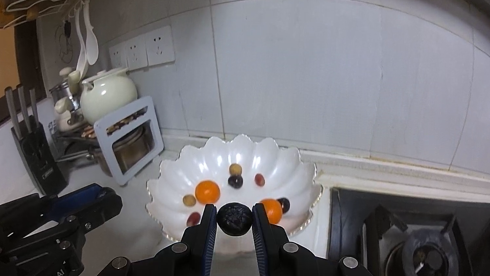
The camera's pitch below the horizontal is 27 degrees.
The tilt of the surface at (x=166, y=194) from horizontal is 55 degrees.
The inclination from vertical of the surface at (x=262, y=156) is 41 degrees.
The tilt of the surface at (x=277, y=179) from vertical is 58 degrees.
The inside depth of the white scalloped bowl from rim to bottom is 0.06 m.
